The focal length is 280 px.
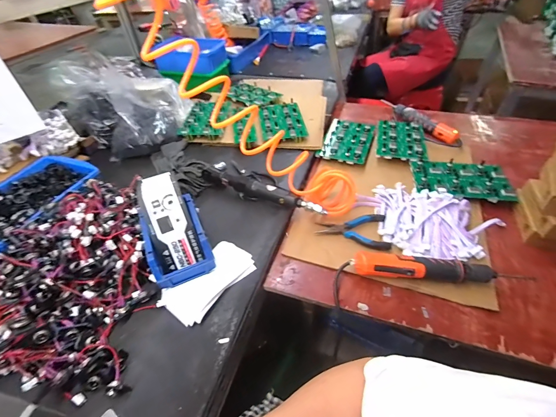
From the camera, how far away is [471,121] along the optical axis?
950 millimetres

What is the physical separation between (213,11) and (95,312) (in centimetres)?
142.1

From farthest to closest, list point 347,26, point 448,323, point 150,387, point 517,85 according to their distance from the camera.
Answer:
point 347,26, point 517,85, point 448,323, point 150,387

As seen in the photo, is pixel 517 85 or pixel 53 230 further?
pixel 517 85

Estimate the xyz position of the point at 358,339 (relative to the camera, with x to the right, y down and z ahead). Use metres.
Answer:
(0.288, 0.468, 1.004)

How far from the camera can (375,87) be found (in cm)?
172.8

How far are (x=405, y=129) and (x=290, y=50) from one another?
0.905 m

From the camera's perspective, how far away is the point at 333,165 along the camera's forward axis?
2.518 ft

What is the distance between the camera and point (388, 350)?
960mm

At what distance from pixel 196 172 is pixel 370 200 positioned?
41.8 cm

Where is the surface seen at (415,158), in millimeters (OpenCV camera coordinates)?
(361, -131, 736)

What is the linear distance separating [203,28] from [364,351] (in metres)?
1.445

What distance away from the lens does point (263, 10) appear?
190.9 centimetres

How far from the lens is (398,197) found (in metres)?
0.649

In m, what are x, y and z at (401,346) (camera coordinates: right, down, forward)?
(0.416, 0.466, 0.946)

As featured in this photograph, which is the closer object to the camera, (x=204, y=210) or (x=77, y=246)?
(x=77, y=246)

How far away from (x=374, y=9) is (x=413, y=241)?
237.7 centimetres

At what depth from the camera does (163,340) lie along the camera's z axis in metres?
0.436

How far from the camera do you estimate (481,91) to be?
2037mm

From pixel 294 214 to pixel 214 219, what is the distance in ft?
0.594

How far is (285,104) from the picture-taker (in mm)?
921

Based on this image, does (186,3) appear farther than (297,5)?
No

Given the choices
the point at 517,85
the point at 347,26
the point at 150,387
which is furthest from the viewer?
the point at 347,26
